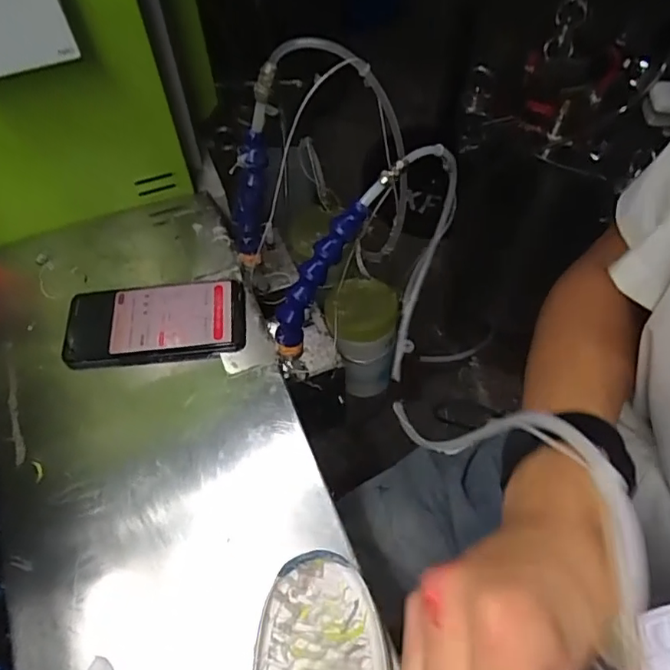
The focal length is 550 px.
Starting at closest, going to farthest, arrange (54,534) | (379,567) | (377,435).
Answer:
(54,534), (379,567), (377,435)

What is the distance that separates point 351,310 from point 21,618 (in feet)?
1.206

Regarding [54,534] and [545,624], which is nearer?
[545,624]

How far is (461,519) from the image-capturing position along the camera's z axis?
1.757ft

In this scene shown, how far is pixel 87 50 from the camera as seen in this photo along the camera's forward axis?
43.6cm

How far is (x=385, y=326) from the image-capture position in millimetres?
550

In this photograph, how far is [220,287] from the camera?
51.4 cm

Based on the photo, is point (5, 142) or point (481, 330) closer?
point (5, 142)

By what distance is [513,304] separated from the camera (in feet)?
3.608

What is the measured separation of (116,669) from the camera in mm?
369

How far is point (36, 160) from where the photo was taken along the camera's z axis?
50.3 centimetres

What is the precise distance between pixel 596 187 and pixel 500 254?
0.193m

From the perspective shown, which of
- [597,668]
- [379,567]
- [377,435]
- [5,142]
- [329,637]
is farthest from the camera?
[377,435]

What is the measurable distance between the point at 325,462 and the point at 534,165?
0.611m

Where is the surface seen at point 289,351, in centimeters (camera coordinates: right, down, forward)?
(-4.1, 1.5, 48.8)

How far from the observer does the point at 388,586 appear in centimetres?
53.0

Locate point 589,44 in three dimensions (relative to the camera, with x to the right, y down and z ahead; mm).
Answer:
(421, -480, 906)

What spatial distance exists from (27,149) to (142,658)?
429 millimetres

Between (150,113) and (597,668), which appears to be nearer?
(597,668)

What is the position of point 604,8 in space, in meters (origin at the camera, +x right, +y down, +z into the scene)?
(0.421, -0.509, 0.858)

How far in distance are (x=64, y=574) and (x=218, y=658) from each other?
128mm

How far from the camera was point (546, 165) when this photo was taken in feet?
2.557

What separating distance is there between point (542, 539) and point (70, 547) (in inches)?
13.77
